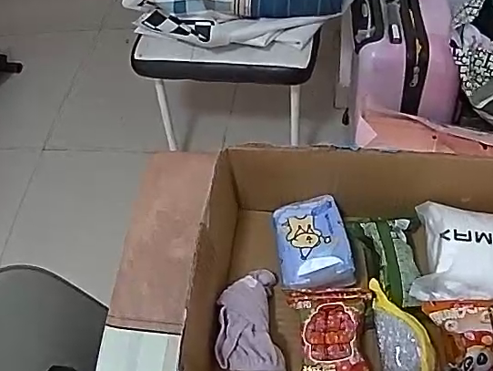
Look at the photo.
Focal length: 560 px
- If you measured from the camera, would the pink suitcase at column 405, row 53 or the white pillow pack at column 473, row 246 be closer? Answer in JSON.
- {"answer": "white pillow pack"}
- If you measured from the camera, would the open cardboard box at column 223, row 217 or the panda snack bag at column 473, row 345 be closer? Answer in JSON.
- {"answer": "panda snack bag"}
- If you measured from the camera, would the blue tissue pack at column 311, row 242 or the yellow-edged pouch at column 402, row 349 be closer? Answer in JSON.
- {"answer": "yellow-edged pouch"}
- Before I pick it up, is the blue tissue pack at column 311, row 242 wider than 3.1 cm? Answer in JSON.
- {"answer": true}
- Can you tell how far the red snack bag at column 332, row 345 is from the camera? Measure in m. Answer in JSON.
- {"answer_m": 0.500}
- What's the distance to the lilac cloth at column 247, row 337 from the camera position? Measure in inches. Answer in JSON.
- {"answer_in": 19.5}
